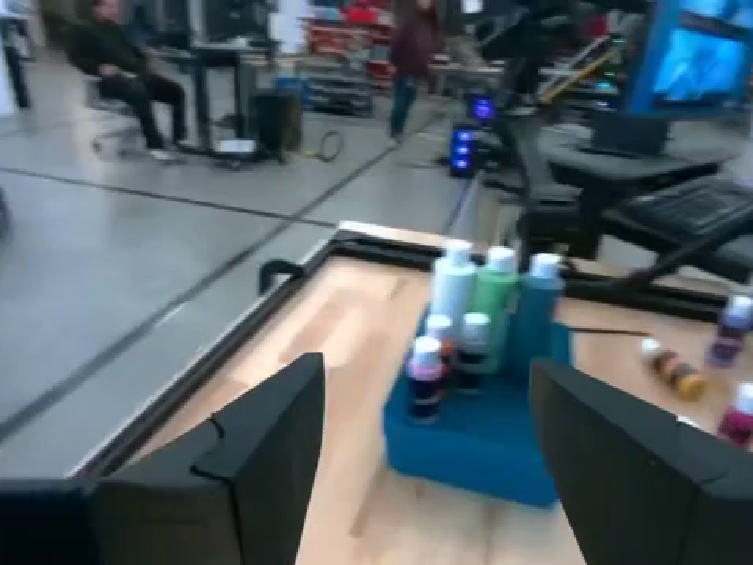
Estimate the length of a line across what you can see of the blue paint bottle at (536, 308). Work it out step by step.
Physical size ≈ 16.4 cm
Edges: (523, 381), (546, 254)
Size in pixels = √((546 − 523)² + (381 − 254)²) = 129 px
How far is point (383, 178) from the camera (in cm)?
432.0
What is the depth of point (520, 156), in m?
0.888
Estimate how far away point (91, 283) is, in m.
2.554
